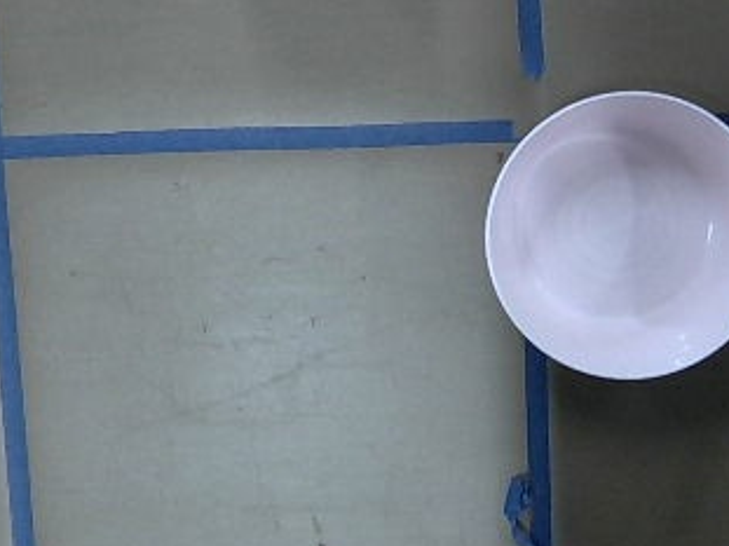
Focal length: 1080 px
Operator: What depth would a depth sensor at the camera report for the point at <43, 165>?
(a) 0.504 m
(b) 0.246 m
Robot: a
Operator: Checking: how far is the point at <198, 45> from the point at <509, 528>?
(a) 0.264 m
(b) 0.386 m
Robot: a
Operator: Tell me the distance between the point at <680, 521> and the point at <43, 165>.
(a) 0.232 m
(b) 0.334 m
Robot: b
